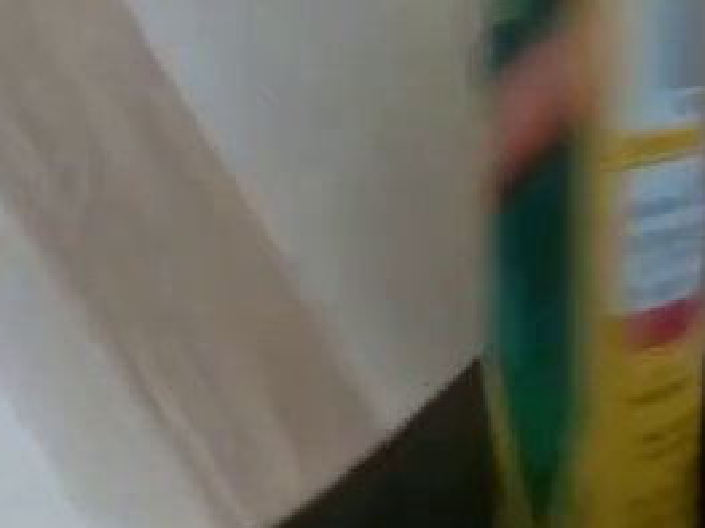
The actual distance between the surface at (x=666, y=68) and the surface at (x=612, y=151) is close to 8 millimeters.
The surface at (x=320, y=226) sits 95 millimeters from the camera.
The surface at (x=473, y=282) is at a depth of 93 millimeters.
The camera is separated from the surface at (x=459, y=331) by 95 millimeters.
Seen from the camera, the surface at (x=320, y=132) lies at a depth of 91 millimeters.
